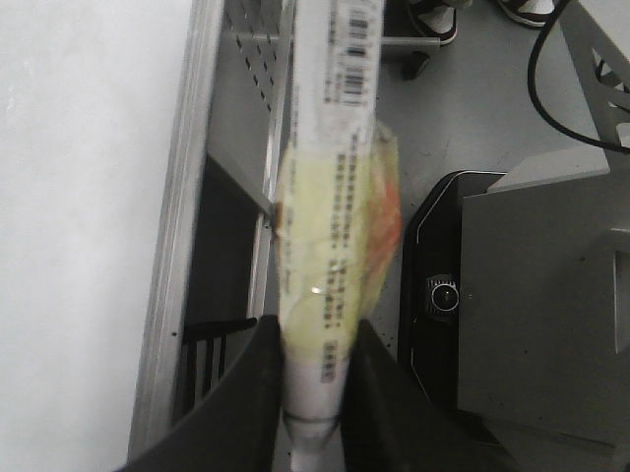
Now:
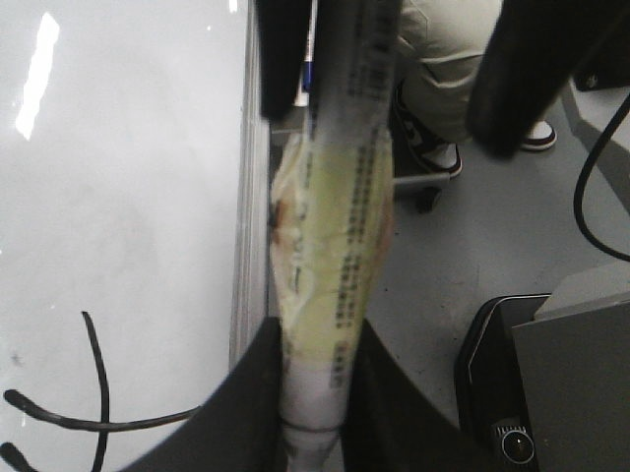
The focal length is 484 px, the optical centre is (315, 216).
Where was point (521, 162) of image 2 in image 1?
[516, 38]
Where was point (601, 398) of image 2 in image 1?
[523, 263]
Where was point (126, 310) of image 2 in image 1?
[71, 96]
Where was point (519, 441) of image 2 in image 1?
[447, 292]
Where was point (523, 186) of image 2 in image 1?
[512, 64]
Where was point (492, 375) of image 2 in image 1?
[437, 238]
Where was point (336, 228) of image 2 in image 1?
moved
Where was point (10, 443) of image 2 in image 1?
out of view
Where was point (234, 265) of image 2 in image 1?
[183, 76]
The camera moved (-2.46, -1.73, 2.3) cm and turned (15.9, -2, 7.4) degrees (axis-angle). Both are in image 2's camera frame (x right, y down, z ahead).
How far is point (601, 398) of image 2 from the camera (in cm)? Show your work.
In image 1: (523, 263)
Lens distortion: small
With the camera's turn undone = (523, 263) rotated by (-15.9, 2, -7.4) degrees = (571, 376)
Disparity in x = 571 - 601 = -30 px
Pixels from centre = 571 - 315 = 256 px
Depth = (focal length * move right - pixels from centre * move ahead) / disparity = (484 * (-2.46) - 256 * 2.3) / (-30) = (-1190.64 - 588.8) / (-30) = -1779.44 / (-30) = 59.3 cm
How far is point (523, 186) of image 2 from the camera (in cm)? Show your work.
In image 1: (512, 64)
Lens distortion: small
With the camera's turn undone = (512, 64) rotated by (-15.9, 2, -7.4) degrees = (509, 178)
Disparity in x = 509 - 523 = -14 px
Pixels from centre = 509 - 315 = 194 px
Depth = (focal length * move right - pixels from centre * move ahead) / disparity = (484 * (-2.46) - 194 * 2.3) / (-14) = (-1190.64 - 446.2) / (-14) = -1636.84 / (-14) = 116.9 cm
